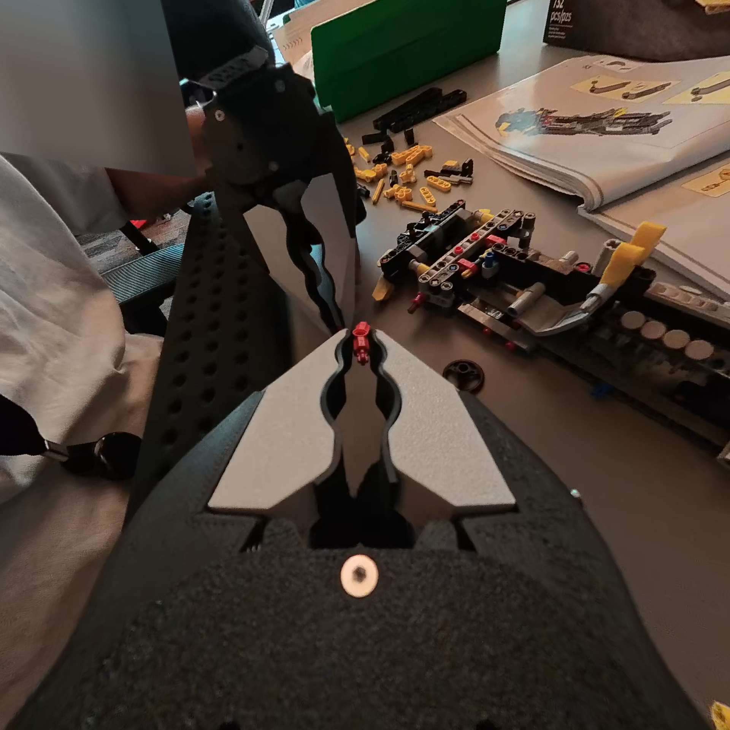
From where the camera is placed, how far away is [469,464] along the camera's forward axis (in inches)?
2.85

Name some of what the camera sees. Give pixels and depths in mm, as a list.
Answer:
- open booklet (592,130): 275 mm
- chassis (497,272): 200 mm
- box (632,27): 330 mm
- pin (360,342): 133 mm

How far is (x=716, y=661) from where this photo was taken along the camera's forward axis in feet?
0.337

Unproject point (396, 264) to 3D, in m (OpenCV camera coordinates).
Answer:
(0.024, -0.074, 0.227)

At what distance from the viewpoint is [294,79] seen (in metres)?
0.178

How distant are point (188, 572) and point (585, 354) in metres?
0.189

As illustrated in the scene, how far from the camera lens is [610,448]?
144 millimetres

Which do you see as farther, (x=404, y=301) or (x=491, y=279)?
(x=404, y=301)

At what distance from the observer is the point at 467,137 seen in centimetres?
33.9

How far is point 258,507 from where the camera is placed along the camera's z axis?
0.064 metres

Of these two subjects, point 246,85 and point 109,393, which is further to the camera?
point 109,393

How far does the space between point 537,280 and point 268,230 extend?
16.9 cm

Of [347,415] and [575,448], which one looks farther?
[347,415]

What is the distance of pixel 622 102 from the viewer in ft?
0.947

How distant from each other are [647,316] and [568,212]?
13.9 cm

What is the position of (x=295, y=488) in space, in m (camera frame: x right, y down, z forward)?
(-0.015, 0.027, 0.067)

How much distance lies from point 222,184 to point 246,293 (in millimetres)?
77

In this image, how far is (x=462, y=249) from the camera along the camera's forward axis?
20.4 cm
